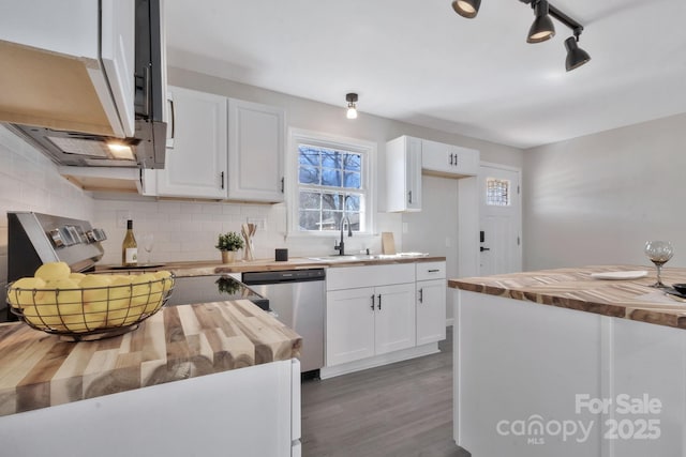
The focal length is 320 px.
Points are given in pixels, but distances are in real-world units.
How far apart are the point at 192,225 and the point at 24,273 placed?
1.78 metres

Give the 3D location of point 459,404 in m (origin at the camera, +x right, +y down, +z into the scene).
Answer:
(0.59, 0.89, 1.64)

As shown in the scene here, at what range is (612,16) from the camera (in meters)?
2.02

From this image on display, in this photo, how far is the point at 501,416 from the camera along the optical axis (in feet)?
4.76

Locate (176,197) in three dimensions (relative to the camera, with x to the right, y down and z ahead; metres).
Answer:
(-1.23, -0.23, 2.39)

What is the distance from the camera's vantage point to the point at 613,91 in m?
3.04

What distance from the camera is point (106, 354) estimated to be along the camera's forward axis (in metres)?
0.57

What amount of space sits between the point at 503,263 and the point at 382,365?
2.86m

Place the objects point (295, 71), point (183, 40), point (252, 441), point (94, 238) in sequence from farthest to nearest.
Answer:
point (295, 71) > point (183, 40) > point (94, 238) > point (252, 441)

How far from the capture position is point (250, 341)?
648 millimetres

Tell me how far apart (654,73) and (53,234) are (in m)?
4.12

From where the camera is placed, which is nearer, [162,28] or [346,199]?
[162,28]

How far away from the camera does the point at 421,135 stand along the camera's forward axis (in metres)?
3.99

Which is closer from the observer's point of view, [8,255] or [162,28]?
[8,255]

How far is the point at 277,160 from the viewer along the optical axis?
271cm

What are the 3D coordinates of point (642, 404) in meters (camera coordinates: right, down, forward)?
(0.98, 0.57, 1.05)

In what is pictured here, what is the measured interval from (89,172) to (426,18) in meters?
2.08

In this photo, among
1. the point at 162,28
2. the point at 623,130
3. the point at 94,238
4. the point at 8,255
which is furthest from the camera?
the point at 623,130

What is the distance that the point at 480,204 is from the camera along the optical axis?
4.54 metres

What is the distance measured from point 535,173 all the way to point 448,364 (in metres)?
3.48

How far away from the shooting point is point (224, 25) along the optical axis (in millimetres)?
2082

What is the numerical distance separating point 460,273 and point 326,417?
2791 millimetres

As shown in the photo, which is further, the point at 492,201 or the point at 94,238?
the point at 492,201
